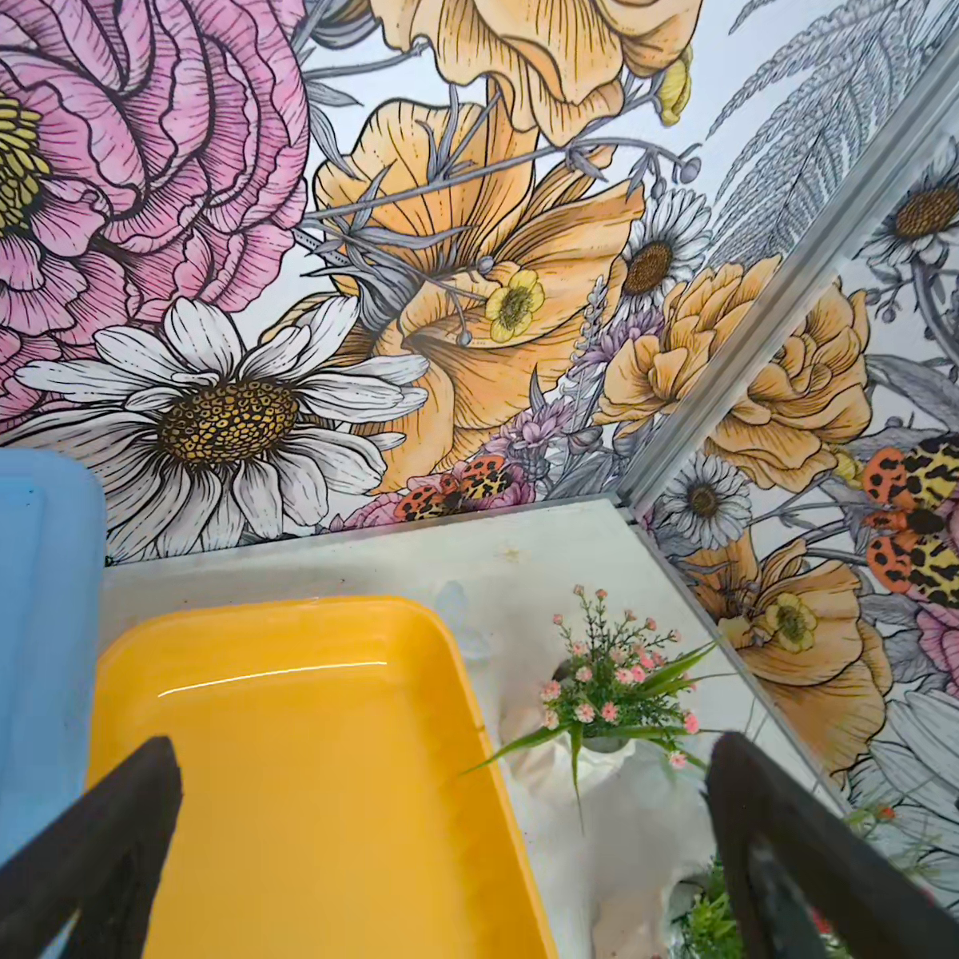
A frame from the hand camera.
How far is the tray @ x=313, y=749 beyond where the jaws currently end, along the gripper axis? -> About 20.6 cm, forward only.
Relative to the TCP, is the tray @ x=313, y=749 off to the right? -> nope
